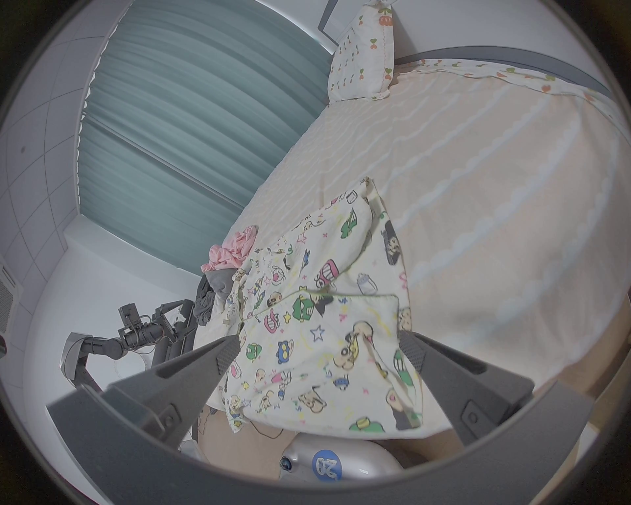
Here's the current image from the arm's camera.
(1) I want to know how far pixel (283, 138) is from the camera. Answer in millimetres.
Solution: approx. 1356 millimetres
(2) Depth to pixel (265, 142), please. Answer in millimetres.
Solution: approx. 1358 millimetres
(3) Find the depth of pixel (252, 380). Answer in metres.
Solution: approx. 0.295 metres
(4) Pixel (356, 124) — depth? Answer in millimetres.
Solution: approx. 450 millimetres
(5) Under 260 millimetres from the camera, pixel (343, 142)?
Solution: no
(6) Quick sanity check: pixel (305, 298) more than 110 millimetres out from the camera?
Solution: yes
